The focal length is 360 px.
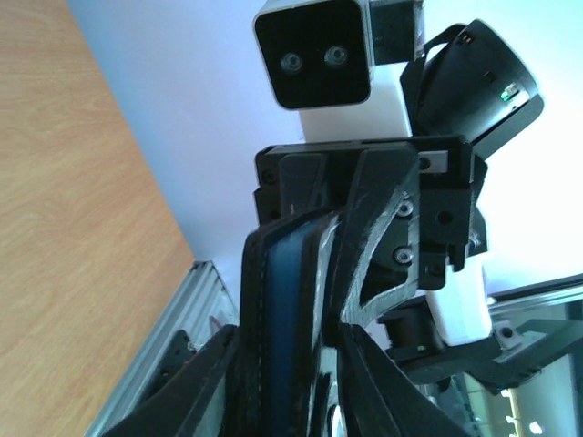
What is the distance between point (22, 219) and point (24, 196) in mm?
29

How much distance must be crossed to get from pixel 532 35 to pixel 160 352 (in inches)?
30.61

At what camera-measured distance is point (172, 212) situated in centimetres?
75.1

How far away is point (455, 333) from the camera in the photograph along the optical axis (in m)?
0.392

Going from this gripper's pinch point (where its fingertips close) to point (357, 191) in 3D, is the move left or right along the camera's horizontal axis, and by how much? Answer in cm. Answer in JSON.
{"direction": "right", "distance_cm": 2.3}

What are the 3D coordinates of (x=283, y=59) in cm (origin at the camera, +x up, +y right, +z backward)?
(6.1, -0.2, -14.0)

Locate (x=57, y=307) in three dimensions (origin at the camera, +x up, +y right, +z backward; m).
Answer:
(-0.105, -0.265, -0.406)

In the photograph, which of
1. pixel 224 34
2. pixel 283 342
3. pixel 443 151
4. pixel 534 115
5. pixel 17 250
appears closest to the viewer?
pixel 283 342

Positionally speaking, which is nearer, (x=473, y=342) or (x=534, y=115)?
(x=534, y=115)

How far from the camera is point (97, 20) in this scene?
0.611 metres

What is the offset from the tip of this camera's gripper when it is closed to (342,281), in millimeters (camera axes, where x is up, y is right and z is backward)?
(16, 14, -2)

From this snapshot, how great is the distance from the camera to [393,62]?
13.8 cm

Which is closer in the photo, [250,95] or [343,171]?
[343,171]

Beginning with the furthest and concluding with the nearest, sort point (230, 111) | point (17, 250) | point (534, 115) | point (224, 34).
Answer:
point (230, 111)
point (224, 34)
point (17, 250)
point (534, 115)

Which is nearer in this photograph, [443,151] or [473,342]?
[443,151]

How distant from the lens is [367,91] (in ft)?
0.464

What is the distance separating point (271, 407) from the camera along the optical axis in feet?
0.246

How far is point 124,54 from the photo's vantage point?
630mm

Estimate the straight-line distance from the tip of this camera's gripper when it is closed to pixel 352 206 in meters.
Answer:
0.048

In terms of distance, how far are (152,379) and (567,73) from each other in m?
0.820

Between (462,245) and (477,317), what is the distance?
259 mm

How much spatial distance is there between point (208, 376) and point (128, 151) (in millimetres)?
632

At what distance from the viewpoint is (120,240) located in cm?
53.9

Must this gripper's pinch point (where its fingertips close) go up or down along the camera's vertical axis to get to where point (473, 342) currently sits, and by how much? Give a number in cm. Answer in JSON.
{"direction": "down", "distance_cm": 11.1}

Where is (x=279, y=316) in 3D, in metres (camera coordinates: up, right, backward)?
(-0.022, -0.002, -0.077)

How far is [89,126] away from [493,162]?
0.693m

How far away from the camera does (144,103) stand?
2.174 feet
